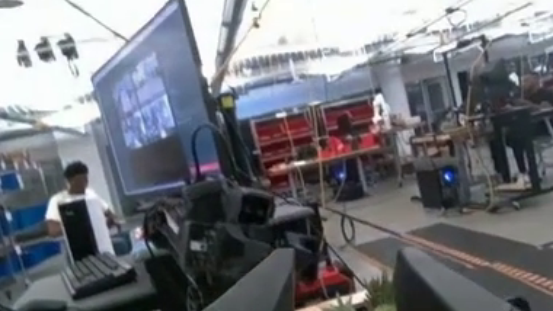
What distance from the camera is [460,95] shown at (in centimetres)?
549.4

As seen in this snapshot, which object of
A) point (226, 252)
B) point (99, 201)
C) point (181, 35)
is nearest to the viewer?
point (226, 252)

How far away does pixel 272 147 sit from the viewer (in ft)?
18.282

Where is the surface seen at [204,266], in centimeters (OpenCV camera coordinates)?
(-8.3, 13.0, 54.5)

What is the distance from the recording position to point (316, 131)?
5.579m

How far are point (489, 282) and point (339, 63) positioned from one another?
3.338m

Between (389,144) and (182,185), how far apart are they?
15.303 feet

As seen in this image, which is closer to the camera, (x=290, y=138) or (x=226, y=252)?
(x=226, y=252)

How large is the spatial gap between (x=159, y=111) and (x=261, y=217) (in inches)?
27.17

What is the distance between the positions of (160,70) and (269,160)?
4.421 meters

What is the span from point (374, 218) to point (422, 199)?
63.4 centimetres

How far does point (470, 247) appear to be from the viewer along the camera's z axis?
12.144 feet

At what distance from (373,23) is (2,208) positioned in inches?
183.04

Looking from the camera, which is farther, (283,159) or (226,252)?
(283,159)

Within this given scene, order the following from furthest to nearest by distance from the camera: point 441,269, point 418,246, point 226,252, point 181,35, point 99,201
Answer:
point 418,246, point 99,201, point 181,35, point 226,252, point 441,269

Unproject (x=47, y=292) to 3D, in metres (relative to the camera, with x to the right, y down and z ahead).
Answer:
(-0.600, 0.362, 1.239)

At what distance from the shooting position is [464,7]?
5.543 m

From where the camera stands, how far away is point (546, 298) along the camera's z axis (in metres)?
2.534

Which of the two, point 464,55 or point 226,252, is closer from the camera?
point 226,252

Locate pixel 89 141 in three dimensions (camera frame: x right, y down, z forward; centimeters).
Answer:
(-206.5, -14.6, 534.4)

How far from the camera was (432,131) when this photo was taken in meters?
5.605

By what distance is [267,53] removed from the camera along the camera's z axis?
5579 millimetres

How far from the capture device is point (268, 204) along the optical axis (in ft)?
2.020
